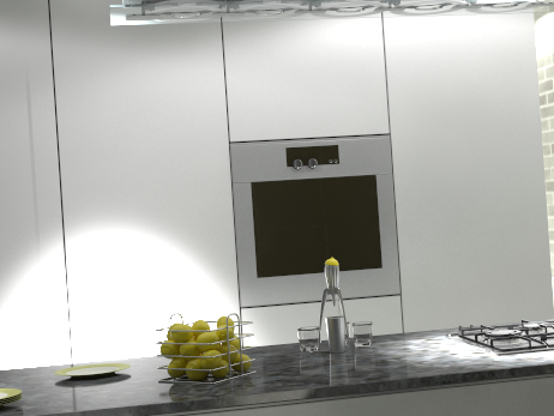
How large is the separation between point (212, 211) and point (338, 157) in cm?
59

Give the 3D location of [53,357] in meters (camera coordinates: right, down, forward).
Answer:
(-0.91, 0.61, 4.39)

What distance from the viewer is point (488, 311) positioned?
4655 mm

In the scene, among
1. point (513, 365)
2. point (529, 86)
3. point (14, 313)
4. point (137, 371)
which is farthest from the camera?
point (529, 86)

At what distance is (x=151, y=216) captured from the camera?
14.6 ft

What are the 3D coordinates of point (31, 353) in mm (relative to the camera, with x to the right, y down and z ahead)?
(-989, 587, 4383)

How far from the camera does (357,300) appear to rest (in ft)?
15.0

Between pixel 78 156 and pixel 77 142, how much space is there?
0.06 meters

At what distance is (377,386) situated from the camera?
2.64 meters

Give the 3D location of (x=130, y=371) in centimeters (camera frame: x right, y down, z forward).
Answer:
(-43, 48, 315)

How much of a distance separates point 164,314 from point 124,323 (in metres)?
0.17

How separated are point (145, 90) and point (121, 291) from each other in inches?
33.0

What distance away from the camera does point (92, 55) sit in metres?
4.43

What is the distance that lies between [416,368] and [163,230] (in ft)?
6.24

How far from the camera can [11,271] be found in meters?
4.38

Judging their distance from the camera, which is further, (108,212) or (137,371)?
(108,212)

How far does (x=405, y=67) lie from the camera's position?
462 centimetres

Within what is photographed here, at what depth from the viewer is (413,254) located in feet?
15.1

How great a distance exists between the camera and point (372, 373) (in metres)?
2.77

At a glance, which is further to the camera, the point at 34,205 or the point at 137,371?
the point at 34,205

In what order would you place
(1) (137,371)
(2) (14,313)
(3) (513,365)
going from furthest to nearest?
(2) (14,313) > (1) (137,371) > (3) (513,365)

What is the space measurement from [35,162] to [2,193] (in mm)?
179

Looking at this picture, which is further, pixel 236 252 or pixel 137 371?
pixel 236 252
